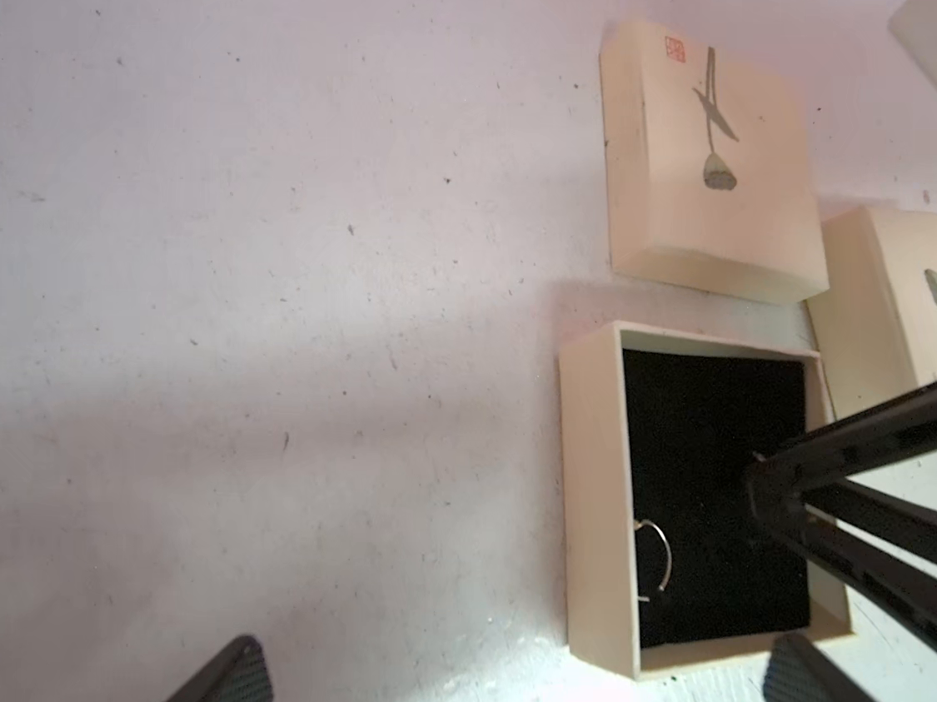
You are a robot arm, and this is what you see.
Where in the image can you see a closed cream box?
925,297
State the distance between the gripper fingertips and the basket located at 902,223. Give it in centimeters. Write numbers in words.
no basket in this image
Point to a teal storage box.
not visible
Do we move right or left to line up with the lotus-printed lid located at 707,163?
right
